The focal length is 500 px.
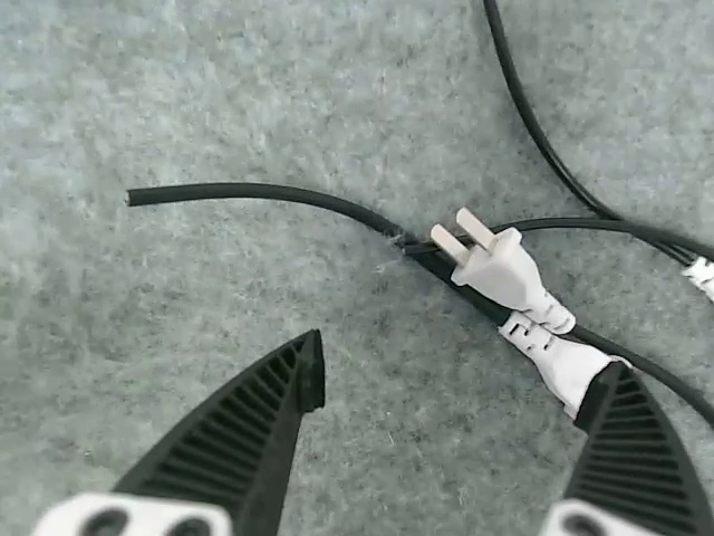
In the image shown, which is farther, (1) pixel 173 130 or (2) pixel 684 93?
(2) pixel 684 93

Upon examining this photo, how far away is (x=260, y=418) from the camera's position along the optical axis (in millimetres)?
97

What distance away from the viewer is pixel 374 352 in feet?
0.534

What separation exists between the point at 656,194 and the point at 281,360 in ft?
0.474

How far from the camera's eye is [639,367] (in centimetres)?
17.1

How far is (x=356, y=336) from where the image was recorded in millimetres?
162

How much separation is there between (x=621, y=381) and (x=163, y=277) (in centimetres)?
13.0

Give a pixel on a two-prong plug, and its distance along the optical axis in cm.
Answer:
(497,265), 15.0 cm

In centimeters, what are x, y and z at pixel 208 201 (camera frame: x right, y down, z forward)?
(-5.1, -2.1, 16.0)

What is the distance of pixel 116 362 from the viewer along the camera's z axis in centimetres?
15.4

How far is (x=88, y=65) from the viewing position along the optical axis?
6.26 inches

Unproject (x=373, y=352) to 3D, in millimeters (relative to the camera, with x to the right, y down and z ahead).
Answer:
(2, 27, 163)

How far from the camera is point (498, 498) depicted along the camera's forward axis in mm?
164

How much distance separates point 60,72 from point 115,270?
0.065 meters

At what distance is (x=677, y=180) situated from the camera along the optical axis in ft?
0.588

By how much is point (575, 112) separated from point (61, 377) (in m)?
0.188

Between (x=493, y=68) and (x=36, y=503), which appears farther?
(x=493, y=68)
